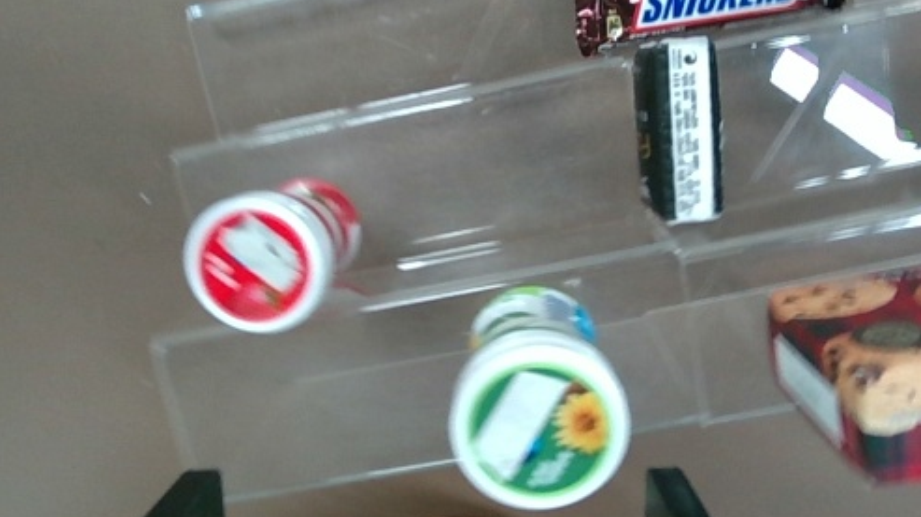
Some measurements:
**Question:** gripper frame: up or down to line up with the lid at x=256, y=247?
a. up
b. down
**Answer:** a

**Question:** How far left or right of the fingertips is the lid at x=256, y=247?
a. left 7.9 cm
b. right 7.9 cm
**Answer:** a

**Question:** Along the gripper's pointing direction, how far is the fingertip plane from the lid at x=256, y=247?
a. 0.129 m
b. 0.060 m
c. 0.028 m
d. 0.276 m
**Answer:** a

